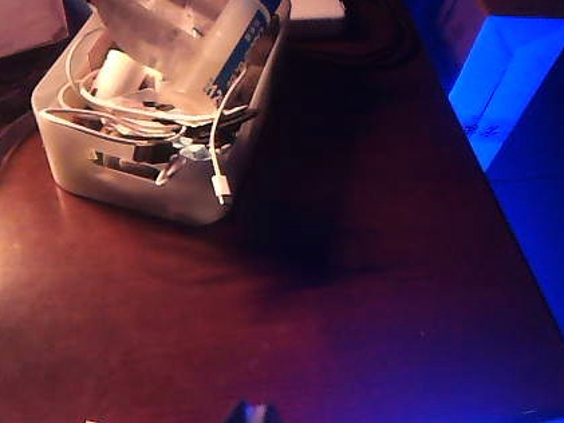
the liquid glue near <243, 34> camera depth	50 cm
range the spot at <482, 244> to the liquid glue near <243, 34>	27 cm
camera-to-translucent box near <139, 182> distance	46 cm
